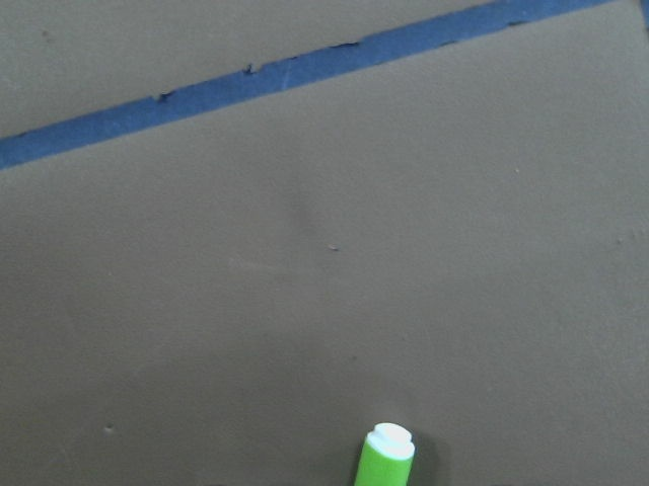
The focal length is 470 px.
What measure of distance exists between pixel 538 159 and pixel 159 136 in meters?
0.127

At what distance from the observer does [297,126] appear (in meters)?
0.157

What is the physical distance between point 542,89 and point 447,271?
0.226 ft

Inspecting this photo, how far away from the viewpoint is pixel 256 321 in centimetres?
15.7

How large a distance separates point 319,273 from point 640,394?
11.7cm

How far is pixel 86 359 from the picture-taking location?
6.16 inches

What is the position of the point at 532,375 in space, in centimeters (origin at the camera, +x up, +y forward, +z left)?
(-4.4, 15.9, -7.0)

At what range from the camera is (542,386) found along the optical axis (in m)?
0.159

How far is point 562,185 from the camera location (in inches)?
6.24

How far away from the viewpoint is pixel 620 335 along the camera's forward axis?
15.9 centimetres

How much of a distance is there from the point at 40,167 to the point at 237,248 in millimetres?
70

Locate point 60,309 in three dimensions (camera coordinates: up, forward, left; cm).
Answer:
(-2.1, 15.6, 8.8)

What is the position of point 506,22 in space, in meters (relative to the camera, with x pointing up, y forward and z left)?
(0.075, 0.157, -0.061)

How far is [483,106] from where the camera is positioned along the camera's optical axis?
0.157 metres

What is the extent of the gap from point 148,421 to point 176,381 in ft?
0.054

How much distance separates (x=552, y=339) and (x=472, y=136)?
74 millimetres

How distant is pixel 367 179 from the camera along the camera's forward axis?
0.157 meters

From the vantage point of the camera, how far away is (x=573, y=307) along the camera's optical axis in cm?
15.9
